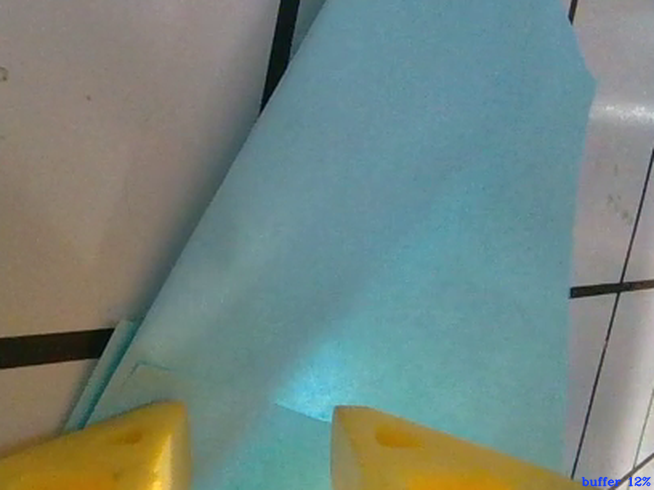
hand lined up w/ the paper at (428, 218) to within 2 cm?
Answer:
no
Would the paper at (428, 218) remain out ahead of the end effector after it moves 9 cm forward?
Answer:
no
